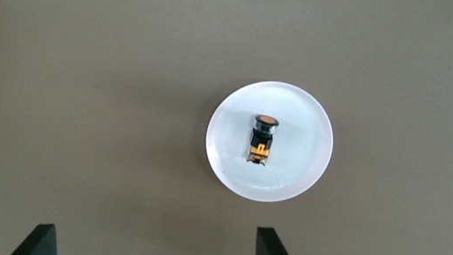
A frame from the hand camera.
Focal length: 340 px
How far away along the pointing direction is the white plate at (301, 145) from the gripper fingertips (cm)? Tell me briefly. Close to 34 centimetres.
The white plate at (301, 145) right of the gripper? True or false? True.
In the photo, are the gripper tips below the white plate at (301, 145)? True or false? True.
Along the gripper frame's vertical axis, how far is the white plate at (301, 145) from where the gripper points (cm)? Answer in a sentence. It's 3 centimetres down.
